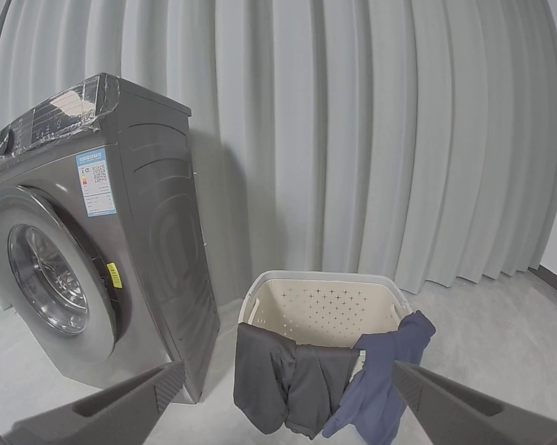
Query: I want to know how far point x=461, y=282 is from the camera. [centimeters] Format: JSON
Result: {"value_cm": 107}
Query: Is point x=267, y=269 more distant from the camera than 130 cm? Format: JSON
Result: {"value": false}
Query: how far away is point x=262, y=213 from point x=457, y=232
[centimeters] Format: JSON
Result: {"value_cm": 96}
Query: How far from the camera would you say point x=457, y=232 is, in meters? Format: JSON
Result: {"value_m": 0.93}
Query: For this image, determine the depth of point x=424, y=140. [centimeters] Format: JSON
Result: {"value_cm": 83}
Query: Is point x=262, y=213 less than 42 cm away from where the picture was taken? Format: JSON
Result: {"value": false}
